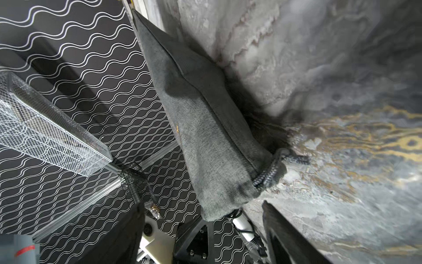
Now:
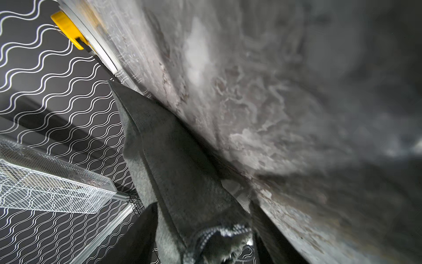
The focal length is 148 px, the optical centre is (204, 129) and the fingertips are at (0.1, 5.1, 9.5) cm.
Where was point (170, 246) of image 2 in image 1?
[235, 170]
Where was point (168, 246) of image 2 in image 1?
[234, 170]
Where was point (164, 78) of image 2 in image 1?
[244, 18]
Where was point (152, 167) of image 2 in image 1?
[213, 106]
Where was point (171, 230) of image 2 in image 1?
[240, 156]
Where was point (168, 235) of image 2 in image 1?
[236, 161]
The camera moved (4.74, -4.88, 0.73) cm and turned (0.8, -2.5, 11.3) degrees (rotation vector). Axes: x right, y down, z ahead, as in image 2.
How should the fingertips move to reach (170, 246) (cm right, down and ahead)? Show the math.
Same point in image 1: (235, 170)
Lens distortion: small
With the camera's turn undone = (235, 170) rotated by (-0.8, 2.5, -11.3) degrees = (250, 165)
Parallax in y = 165 - 246 = -81 px
Pixels from centre = 165 - 129 = 36 px
Depth = (focal length · move down - pixels from centre · move ahead) / parallax = (148 · (-4.88) - 36 · 0.73) / (-81) = (-722.24 - 26.28) / (-81) = -748.52 / (-81) = 9.2 cm
Right of the camera ≈ -2.1 cm
Down from the camera ≈ 6.9 cm
Offset = (right, down, depth) - fingertips = (-2.1, 6.9, 9.2) - (0.1, 5.1, 9.5) = (-2.2, 1.8, -0.3) cm
Between the fingers? maybe
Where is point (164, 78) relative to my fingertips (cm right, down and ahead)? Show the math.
Same point in image 1: (244, 18)
Lens distortion: small
With the camera's turn undone = (244, 18) rotated by (-0.8, 2.5, -11.3) degrees = (228, 14)
Parallax in x = 228 - 164 = 64 px
Pixels from centre = 228 - 204 = 24 px
Depth = (focal length · move right - pixels from centre · move ahead) / parallax = (148 · 4.74 - 24 · 0.73) / 64 = (701.52 - 17.52) / 64 = 684 / 64 = 10.7 cm
Right of the camera ≈ -2.9 cm
Down from the camera ≈ -3.5 cm
Offset = (right, down, depth) - fingertips = (-2.9, -3.5, 10.7) - (0.1, 5.1, 9.5) = (-3.0, -8.6, 1.2) cm
Between the fingers? no
